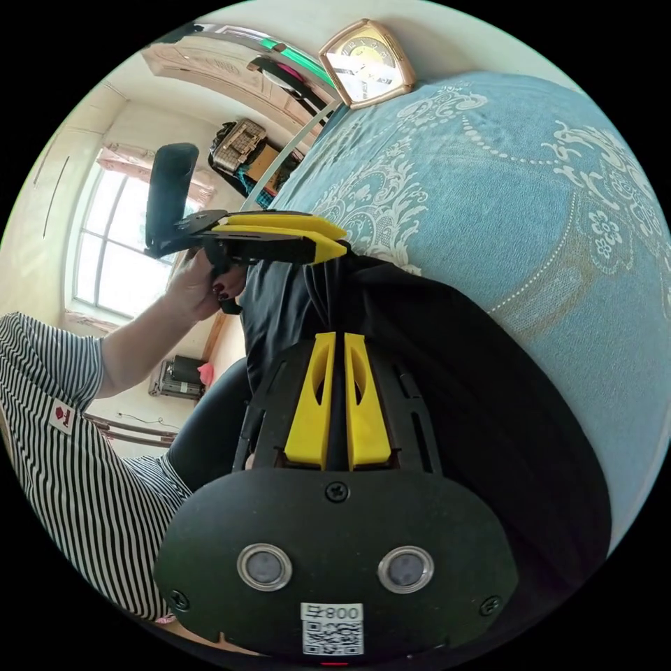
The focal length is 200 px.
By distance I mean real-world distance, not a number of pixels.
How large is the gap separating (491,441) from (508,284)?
105 millimetres

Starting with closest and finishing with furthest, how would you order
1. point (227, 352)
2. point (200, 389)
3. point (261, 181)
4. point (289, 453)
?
point (289, 453) → point (261, 181) → point (227, 352) → point (200, 389)

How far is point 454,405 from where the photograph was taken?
108 millimetres

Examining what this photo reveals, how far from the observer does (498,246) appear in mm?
112

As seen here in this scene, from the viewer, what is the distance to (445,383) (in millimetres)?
115

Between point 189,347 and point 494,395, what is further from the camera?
point 189,347

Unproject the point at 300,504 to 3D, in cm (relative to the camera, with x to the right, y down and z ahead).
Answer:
(-1.0, 4.3, 4.1)

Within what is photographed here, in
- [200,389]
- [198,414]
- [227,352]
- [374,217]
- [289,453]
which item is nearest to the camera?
[289,453]

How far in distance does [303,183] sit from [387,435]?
64.4cm

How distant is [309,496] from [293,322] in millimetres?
210

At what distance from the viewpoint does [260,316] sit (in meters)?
0.301

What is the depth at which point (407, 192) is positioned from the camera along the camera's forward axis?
0.190m

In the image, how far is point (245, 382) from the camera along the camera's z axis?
0.309 meters

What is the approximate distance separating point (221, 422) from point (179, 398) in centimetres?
374.5

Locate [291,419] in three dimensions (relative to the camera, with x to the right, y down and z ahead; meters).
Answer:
(-0.018, 0.029, 0.070)

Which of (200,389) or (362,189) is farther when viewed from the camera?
(200,389)

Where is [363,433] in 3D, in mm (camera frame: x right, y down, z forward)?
(9, 34, 67)

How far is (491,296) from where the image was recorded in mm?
113

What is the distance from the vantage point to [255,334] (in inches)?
11.55

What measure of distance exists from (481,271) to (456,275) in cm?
2.1

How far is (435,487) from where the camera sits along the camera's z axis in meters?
0.044

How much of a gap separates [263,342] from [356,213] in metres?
0.231

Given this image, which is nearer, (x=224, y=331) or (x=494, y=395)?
(x=494, y=395)
